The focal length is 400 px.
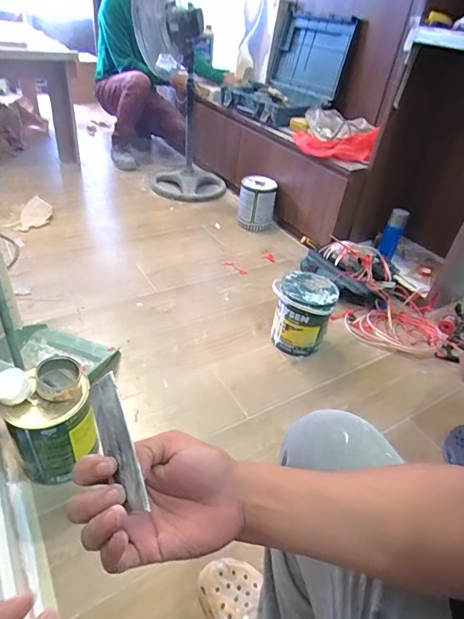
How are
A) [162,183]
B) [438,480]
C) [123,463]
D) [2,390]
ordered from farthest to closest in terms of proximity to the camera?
[162,183], [2,390], [438,480], [123,463]

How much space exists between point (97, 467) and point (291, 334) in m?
0.928

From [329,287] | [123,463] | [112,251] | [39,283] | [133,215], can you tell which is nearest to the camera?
[123,463]

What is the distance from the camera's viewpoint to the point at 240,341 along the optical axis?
4.140 ft

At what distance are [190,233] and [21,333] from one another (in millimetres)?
881

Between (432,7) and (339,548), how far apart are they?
153.9cm

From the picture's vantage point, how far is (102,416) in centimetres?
32.2

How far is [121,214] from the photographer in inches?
73.40

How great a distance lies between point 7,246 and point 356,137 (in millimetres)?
1417

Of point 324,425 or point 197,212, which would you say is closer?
point 324,425

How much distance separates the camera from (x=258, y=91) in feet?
6.465

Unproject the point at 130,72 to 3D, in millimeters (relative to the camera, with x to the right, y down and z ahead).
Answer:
(-519, -1212, 2038)

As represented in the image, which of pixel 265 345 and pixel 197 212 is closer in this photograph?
pixel 265 345

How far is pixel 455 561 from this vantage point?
304 mm

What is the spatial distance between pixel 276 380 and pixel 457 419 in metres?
0.529

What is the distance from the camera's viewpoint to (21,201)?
1939mm

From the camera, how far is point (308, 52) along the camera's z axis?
1.946 metres

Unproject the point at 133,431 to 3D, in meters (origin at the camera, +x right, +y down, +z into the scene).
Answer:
(-0.244, 0.303, 0.988)

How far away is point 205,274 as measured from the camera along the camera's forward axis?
60.07 inches

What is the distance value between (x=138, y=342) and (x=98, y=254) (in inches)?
21.71

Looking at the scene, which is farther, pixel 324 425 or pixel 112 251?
pixel 112 251

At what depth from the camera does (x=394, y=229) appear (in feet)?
5.363

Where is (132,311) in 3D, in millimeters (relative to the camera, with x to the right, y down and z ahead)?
(-333, 6, 1337)
